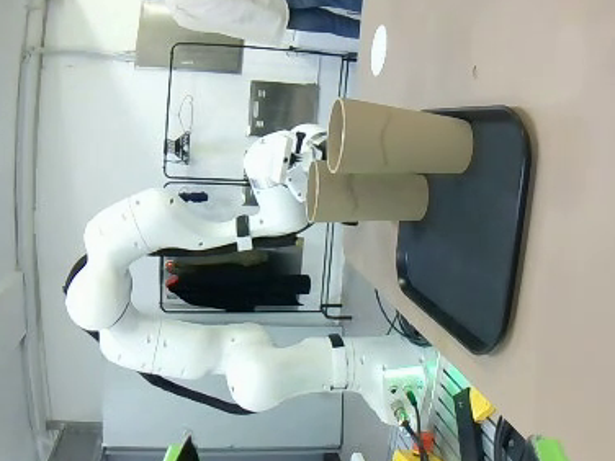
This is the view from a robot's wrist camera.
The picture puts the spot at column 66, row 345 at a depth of 435 cm.
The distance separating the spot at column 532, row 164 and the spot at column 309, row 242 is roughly 401 cm.
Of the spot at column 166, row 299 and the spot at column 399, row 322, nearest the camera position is the spot at column 399, row 322.
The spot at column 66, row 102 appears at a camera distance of 412 cm.
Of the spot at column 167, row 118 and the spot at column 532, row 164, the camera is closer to the spot at column 532, row 164.
